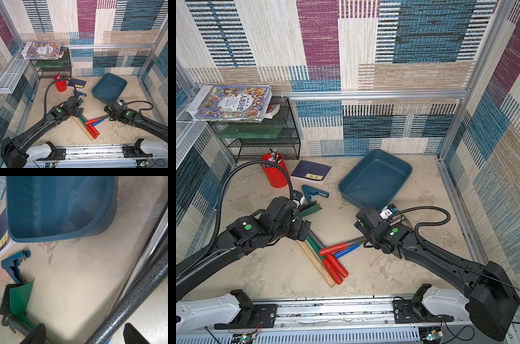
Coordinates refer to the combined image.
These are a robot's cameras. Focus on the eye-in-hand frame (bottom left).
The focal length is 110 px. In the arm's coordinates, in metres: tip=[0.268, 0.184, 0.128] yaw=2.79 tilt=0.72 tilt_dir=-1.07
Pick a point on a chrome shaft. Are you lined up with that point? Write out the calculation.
Chrome shaft: pixel (162, 228)
Spot straight below the gripper: (114, 305)
Offset right in the picture ≈ 0.057 m
Offset up in the picture ≈ 0.102 m
Picture right, in the arm's axes = (cos(yaw), sin(yaw)) = (cos(2.79), sin(2.79)) = (-0.939, 0.344)
Picture up, in the arm's axes = (-sin(yaw), cos(yaw)) = (-0.344, -0.939)
Move = offset right × picture right + offset up × picture up = 0.057 × (-0.939, 0.344) + 0.102 × (-0.344, -0.939) = (-0.089, -0.076) m
Goal = tip + move = (0.268, 0.184) + (-0.089, -0.076) = (0.179, 0.108) m
Distance to move = √((-0.089)² + (-0.076)²) = 0.117 m
Lined up (within 0.02 m)? 0.117 ≥ 0.02, so no
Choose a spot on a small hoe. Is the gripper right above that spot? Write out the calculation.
Small hoe: pixel (149, 281)
Spot straight below the gripper: (114, 305)
Offset right in the picture ≈ 0.044 m
Offset up in the picture ≈ 0.037 m
Picture right, in the arm's axes = (cos(yaw), sin(yaw)) = (cos(2.79), sin(2.79)) = (-0.939, 0.344)
Picture up, in the arm's axes = (-sin(yaw), cos(yaw)) = (-0.344, -0.939)
Move = offset right × picture right + offset up × picture up = 0.044 × (-0.939, 0.344) + 0.037 × (-0.344, -0.939) = (-0.054, -0.020) m
Goal = tip + move = (0.268, 0.184) + (-0.054, -0.020) = (0.214, 0.164) m
Distance to move = √((-0.054)² + (-0.020)²) = 0.058 m
Lined up (within 0.02 m)? 0.058 ≥ 0.02, so no
